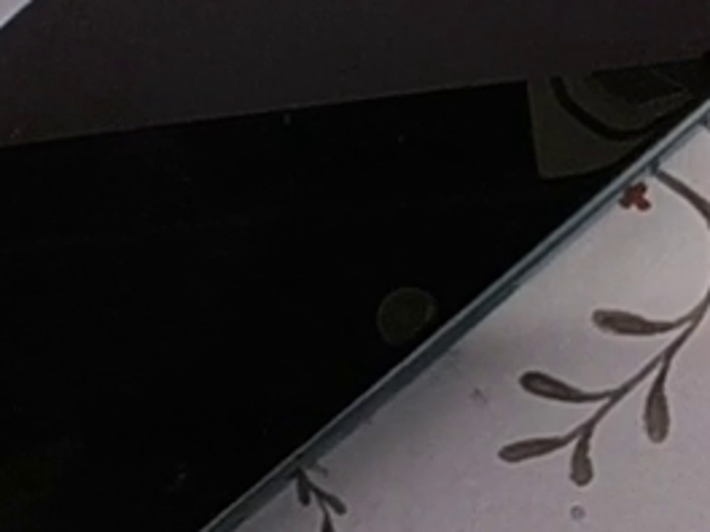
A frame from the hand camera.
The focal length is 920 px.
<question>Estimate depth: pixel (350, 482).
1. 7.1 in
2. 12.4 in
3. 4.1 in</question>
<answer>3.</answer>
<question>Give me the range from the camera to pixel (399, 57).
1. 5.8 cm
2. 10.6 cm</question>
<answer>2.</answer>
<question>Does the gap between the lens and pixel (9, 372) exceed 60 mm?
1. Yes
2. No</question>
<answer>1.</answer>
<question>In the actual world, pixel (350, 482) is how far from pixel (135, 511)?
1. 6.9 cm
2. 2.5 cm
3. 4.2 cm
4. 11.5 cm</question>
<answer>2.</answer>
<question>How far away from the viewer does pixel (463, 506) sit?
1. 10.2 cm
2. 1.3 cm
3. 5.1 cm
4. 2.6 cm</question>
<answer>1.</answer>
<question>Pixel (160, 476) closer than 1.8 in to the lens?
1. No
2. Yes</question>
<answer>1.</answer>
